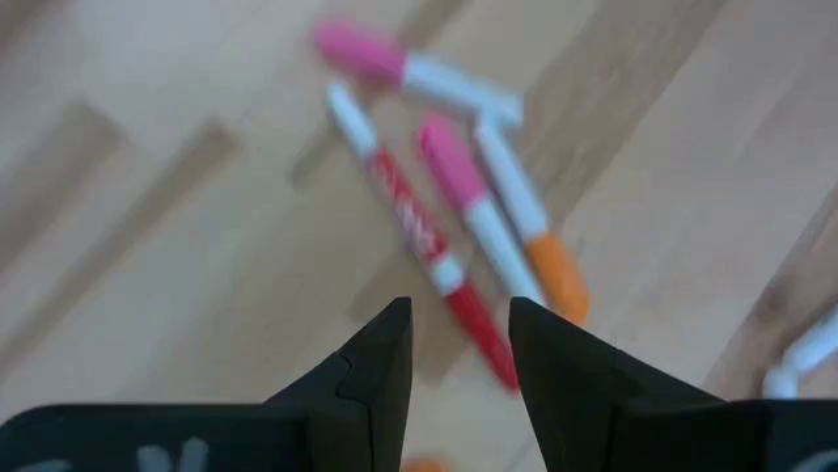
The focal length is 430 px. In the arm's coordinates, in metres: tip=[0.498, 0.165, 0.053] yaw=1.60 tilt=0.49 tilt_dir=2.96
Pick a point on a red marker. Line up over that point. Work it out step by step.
Red marker: pixel (419, 243)
Spot straight below the gripper: (429, 303)
Offset right in the image ≈ -0.004 m
Offset up in the image ≈ 0.024 m
Image right, in the arm's axes = (cos(yaw), sin(yaw)) = (cos(1.60), sin(1.60)) = (-0.029, 1.000)
Image up, in the arm's axes = (-sin(yaw), cos(yaw)) = (-1.000, -0.029)
Move = offset right × image right + offset up × image up = -0.004 × (-0.029, 1.000) + 0.024 × (-1.000, -0.029) = (-0.024, -0.005) m
New position = tip + move = (0.498, 0.165) + (-0.024, -0.005) = (0.474, 0.160) m
Distance to move = √((-0.024)² + (-0.005)²) = 0.025 m
Lined up to begin with (within 0.02 m)? 0.025 ≥ 0.02, so no
